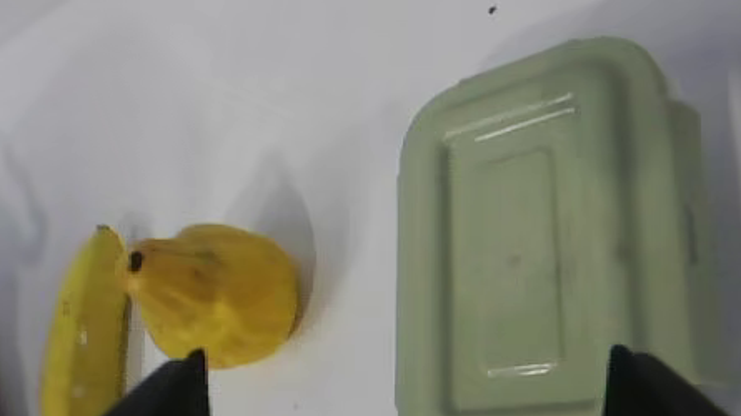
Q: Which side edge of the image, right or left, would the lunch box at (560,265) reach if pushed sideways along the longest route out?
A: left
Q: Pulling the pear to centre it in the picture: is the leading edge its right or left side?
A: right
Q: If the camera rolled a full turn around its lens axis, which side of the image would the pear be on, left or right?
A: left
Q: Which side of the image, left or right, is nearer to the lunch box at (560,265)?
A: right
